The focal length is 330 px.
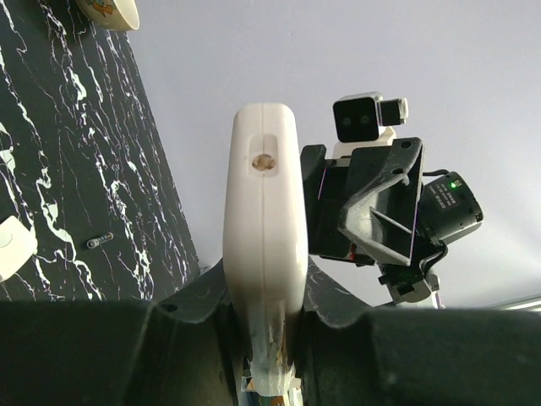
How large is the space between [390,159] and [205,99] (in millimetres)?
588

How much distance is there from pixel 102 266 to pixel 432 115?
0.727 metres

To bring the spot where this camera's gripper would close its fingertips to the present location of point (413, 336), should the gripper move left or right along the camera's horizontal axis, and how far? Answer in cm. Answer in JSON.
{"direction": "right", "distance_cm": 1.6}

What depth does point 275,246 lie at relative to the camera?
2.36 inches

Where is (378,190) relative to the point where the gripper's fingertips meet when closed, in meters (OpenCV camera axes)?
(0.073, -0.030, 0.070)

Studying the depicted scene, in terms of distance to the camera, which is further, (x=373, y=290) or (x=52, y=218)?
(x=373, y=290)

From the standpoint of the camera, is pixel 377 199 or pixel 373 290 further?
pixel 373 290

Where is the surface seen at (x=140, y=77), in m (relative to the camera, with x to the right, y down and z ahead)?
(-0.275, -0.271, 0.688)

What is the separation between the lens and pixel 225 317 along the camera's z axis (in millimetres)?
73

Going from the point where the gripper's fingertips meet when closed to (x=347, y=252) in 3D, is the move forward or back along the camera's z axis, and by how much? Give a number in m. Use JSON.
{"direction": "forward", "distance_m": 0.113}

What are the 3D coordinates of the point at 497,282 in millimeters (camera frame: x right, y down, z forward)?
(574, 193, 828)

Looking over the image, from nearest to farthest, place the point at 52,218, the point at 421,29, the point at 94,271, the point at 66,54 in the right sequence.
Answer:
the point at 52,218, the point at 94,271, the point at 66,54, the point at 421,29

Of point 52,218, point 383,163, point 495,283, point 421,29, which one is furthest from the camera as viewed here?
point 495,283

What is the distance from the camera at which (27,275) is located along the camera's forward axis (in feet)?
0.910

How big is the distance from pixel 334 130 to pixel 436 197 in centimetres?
47.6

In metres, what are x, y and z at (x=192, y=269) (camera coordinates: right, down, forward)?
(-0.167, 0.133, 0.691)

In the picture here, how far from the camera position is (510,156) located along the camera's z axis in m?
0.763

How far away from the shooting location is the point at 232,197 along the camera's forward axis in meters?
0.067

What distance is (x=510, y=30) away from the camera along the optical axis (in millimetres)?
708

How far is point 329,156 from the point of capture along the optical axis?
77.1 centimetres

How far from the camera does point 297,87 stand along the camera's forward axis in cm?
74.1

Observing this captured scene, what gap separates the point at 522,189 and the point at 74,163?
92.1cm

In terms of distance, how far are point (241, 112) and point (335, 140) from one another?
708mm

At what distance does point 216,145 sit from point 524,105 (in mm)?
707

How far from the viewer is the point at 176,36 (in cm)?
72.4

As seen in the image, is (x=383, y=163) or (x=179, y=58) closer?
(x=383, y=163)

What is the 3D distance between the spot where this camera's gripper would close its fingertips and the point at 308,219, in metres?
0.133
